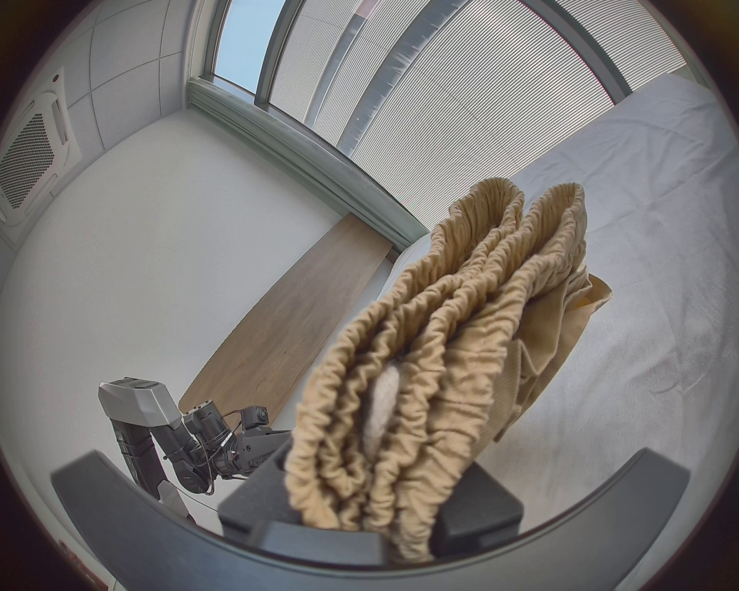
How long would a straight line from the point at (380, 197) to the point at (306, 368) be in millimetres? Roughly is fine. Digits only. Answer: 1056
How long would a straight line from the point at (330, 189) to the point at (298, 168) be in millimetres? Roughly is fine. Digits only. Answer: 291
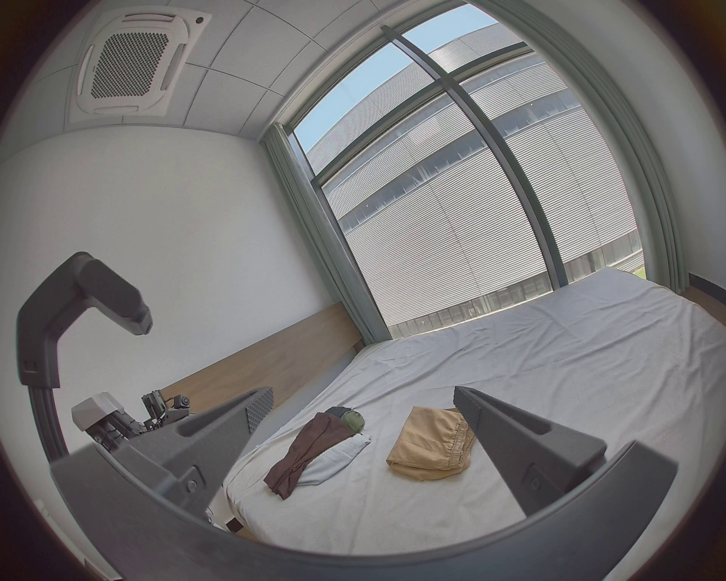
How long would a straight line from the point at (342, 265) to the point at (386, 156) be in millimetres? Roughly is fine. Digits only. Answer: 980
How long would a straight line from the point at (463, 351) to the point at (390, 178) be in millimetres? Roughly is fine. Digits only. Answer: 1341
